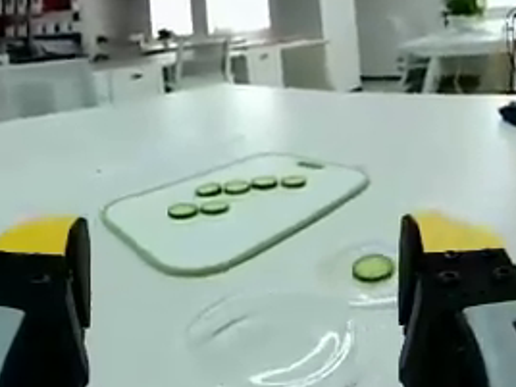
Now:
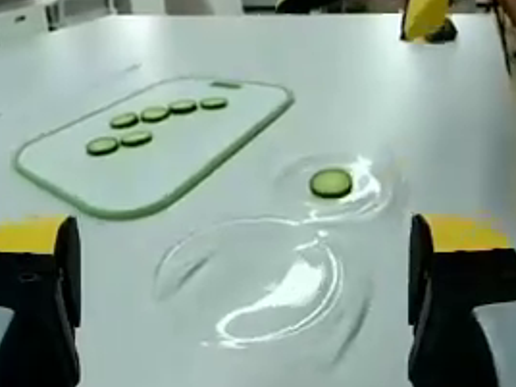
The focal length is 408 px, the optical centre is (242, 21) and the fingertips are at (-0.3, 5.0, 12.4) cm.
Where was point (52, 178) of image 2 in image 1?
[133, 233]
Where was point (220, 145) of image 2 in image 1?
[289, 221]
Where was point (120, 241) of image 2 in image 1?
[175, 294]
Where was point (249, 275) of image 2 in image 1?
[278, 338]
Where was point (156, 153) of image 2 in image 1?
[229, 222]
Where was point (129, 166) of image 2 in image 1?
[202, 231]
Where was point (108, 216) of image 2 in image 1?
[173, 272]
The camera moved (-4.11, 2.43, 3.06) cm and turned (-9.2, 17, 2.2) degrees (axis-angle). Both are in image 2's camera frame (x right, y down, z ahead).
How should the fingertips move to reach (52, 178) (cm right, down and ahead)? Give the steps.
Match in image 1: (133, 233)
Lens distortion: too large to triangulate
Depth: about 30.9 cm
Right of the camera: about -16.5 cm
Down from the camera: about 13.7 cm
Offset = (right, down, depth) - fingertips = (-16.5, 13.7, 30.9) - (-0.3, 5.0, 12.4) = (-16.2, 8.7, 18.5) cm
Is that point where the fingertips would close? no
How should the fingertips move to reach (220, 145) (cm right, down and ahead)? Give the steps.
Match in image 1: (289, 221)
Lens distortion: too large to triangulate
Depth: about 35.7 cm
Right of the camera: about -2.0 cm
Down from the camera: about 11.2 cm
Offset = (right, down, depth) - fingertips = (-2.0, 11.2, 35.7) - (-0.3, 5.0, 12.4) = (-1.7, 6.2, 23.3) cm
Is that point where the fingertips would close? no
